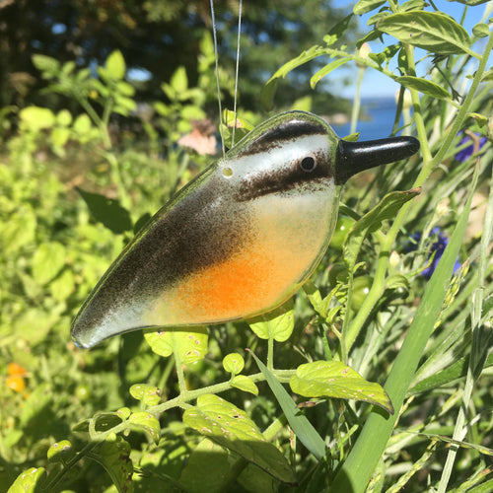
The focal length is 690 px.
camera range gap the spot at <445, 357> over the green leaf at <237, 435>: 5.1 cm
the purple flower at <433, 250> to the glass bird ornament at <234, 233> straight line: 12.9 cm
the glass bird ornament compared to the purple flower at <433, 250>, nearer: the glass bird ornament
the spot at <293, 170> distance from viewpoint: 24.3 cm
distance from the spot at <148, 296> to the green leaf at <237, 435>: 6.0 cm
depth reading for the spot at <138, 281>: 25.3 cm
